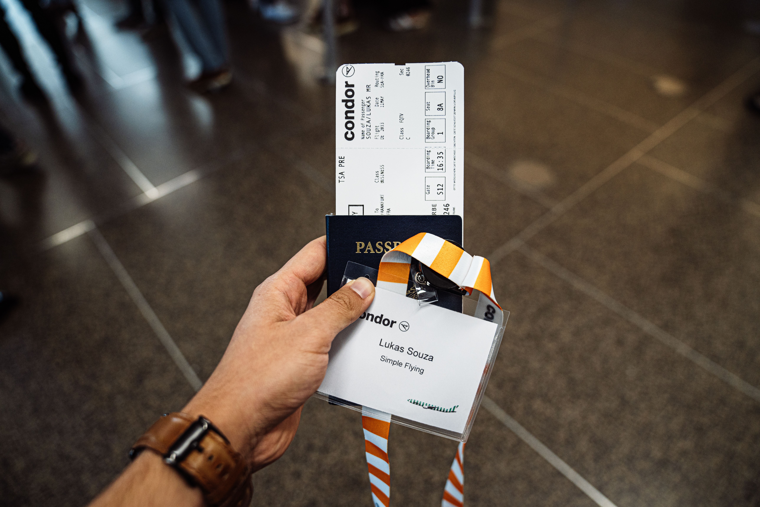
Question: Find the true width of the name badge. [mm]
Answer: Roughly 98 mm.

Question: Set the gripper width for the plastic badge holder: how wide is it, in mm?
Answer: I'd estimate 126 mm.

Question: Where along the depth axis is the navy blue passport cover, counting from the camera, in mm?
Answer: Maybe 339 mm.

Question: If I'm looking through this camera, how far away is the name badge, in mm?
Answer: Somewhere near 324 mm.

